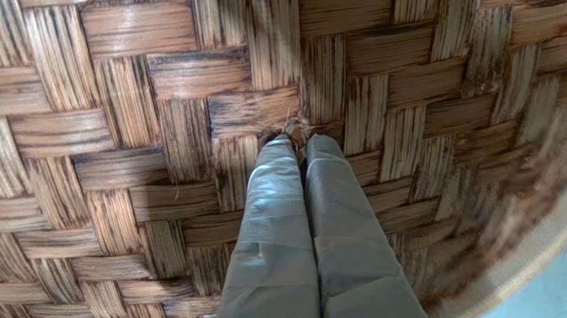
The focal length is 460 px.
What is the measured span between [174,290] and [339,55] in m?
0.100

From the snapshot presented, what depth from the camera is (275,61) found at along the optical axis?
0.134m

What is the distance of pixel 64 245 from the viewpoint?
0.147 metres

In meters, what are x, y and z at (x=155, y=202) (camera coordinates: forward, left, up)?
(0.146, 0.042, -0.014)

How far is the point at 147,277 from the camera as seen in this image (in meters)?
0.159

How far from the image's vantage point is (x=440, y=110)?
153 mm

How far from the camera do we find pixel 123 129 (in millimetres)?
133

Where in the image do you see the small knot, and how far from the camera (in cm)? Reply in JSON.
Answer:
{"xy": [294, 125], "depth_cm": 14.3}

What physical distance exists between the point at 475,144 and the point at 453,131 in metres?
0.012

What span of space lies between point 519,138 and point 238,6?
111mm

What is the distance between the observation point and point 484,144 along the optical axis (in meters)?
0.162

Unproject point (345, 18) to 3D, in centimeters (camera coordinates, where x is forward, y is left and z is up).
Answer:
(13.4, -1.8, 4.2)

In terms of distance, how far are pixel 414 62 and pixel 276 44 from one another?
4.5 cm

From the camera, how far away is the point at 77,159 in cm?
13.4

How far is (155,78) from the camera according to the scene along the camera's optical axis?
0.128m
